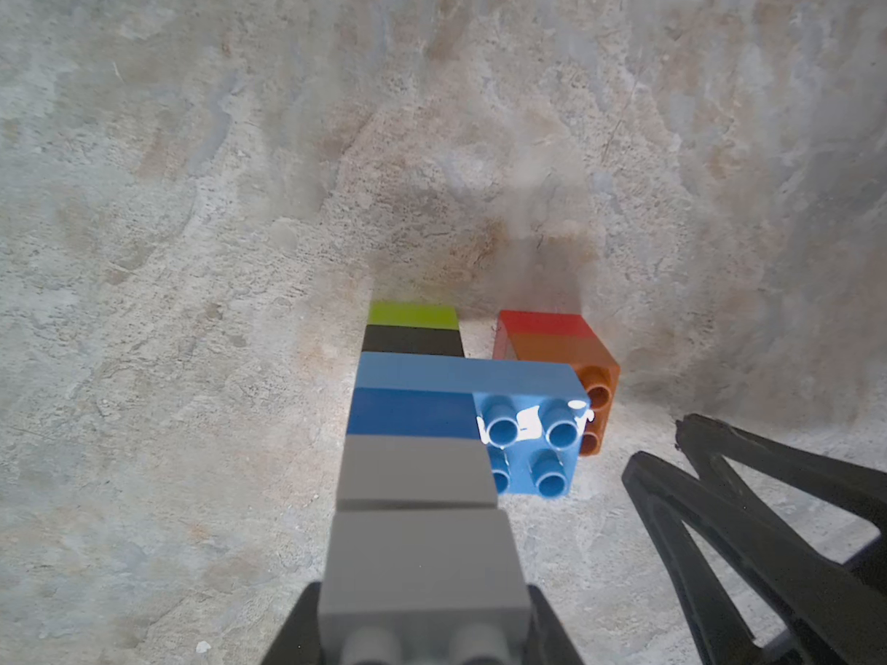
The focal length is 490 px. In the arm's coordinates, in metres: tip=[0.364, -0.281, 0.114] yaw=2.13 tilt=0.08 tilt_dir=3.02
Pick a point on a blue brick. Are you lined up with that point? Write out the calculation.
Blue brick: pixel (402, 422)
Going straight down, the gripper lands at: (415, 361)
Error right in the picture ≈ -0.004 m
Error up in the picture ≈ 0.022 m, after correcting for the viewing angle (in raw pixels, the point is below the landing spot)
Picture right, in the arm's axes = (cos(yaw), sin(yaw)) = (cos(2.13), sin(2.13)) = (-0.531, 0.848)
Picture up, in the arm's axes = (-sin(yaw), cos(yaw)) = (-0.848, -0.531)
Move = error right * picture right + error up * picture up = -0.004 * (-0.531, 0.848) + 0.022 * (-0.848, -0.531) = (-0.017, -0.015) m
New position = tip + move = (0.364, -0.281) + (-0.017, -0.015) = (0.347, -0.296) m
Length of the move = sqrt((-0.017)^2 + (-0.015)^2) = 0.023 m
Lined up (within 0.02 m)? 0.023 >= 0.02, so no
